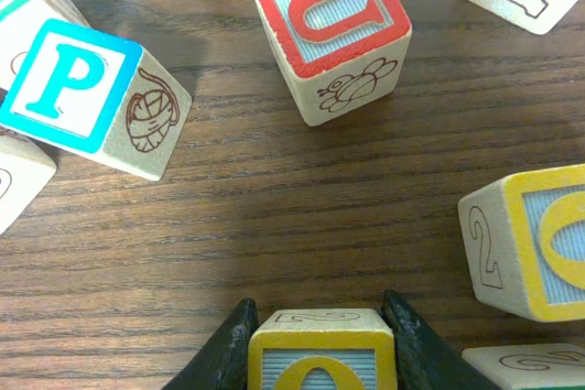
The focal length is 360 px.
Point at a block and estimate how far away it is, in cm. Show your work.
Pixel: (564, 225)
Edge pixels: (556, 169), (576, 318)
Apparent span = sqrt((576 - 556)^2 + (318 - 169)^2) = 150 px
True span: about 3.0 cm
Depth = focal length * true span / apparent span = 360 * 3.0 / 150 = 7.2 cm
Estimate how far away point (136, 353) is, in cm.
10.4
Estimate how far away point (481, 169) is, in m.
0.104
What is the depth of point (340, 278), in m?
0.102
